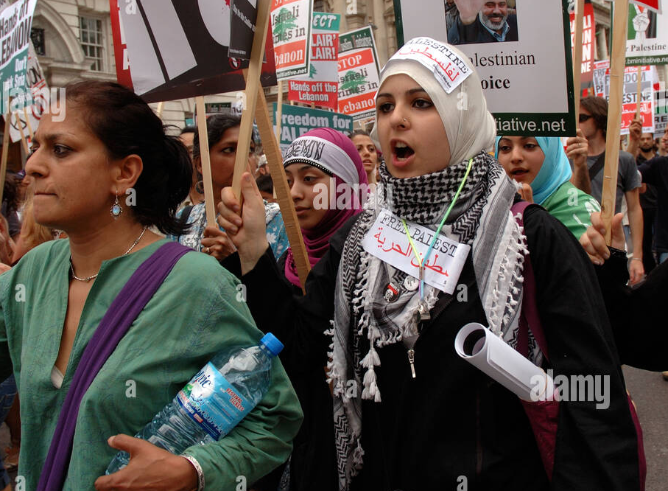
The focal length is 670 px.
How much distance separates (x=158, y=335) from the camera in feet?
5.54

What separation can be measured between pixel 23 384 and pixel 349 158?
1.93 metres

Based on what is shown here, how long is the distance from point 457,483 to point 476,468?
6cm

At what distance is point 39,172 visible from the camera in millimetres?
1824

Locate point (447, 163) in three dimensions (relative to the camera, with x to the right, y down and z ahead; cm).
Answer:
(32, -23, 190)

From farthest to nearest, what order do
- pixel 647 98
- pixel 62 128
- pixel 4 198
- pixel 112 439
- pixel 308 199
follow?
pixel 647 98 > pixel 4 198 > pixel 308 199 > pixel 62 128 > pixel 112 439

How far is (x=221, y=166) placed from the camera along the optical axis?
3.82m

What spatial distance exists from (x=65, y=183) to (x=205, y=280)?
0.47m

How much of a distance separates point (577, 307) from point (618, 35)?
42.8 inches

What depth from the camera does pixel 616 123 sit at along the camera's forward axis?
2164 mm

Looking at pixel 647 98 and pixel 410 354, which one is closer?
pixel 410 354

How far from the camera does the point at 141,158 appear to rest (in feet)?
6.48

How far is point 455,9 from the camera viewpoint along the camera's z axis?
3.02 m

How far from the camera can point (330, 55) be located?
24.7ft

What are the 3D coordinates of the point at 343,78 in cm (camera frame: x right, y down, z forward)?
(13, -224, 897)

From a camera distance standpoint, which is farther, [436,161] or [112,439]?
[436,161]

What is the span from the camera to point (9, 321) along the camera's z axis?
1932 mm

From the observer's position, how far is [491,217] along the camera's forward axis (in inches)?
70.3

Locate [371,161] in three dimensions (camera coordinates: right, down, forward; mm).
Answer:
(403, -892, 7120)

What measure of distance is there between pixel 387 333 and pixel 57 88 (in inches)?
46.1

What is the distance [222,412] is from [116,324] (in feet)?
1.16

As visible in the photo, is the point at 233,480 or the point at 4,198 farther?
the point at 4,198

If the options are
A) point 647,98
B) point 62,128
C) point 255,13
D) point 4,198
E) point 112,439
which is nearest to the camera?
point 112,439
